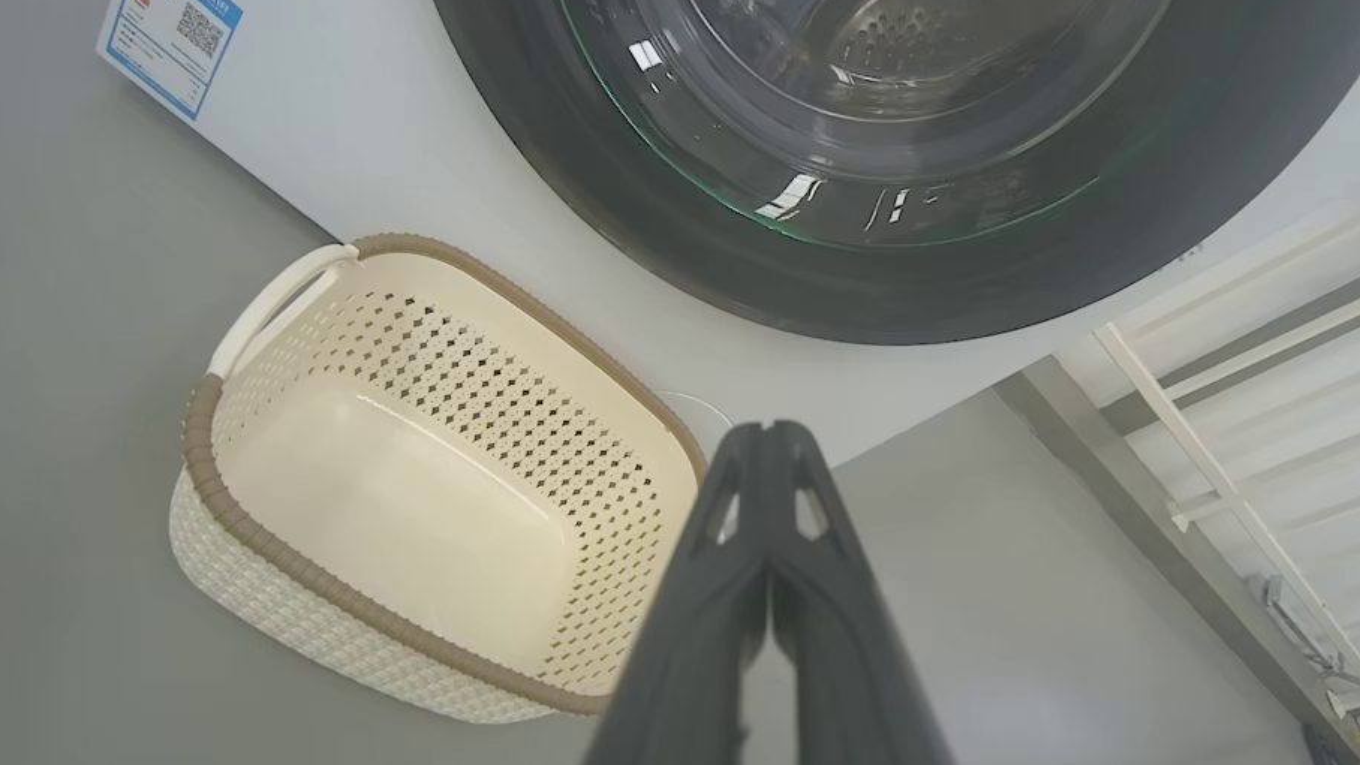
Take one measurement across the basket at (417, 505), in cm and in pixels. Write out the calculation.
True size ≈ 23.6 cm
Edges: (343, 674), (515, 287)
Size in the image = √((515 - 343)² + (674 - 287)²) = 424 px
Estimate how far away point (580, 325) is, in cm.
54.0
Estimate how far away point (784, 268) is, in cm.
43.7
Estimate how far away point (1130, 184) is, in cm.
37.7
